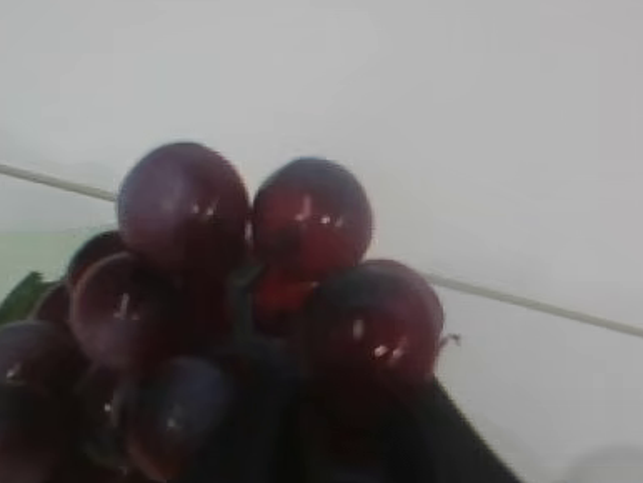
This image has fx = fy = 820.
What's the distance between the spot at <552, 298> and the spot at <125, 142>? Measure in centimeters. 19.6 cm
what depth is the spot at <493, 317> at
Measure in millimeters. 347 mm
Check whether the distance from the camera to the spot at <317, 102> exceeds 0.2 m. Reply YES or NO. YES
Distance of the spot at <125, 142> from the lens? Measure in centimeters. 34.2 cm
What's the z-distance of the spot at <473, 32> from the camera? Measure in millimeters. 433 mm
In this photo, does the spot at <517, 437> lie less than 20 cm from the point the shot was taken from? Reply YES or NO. NO
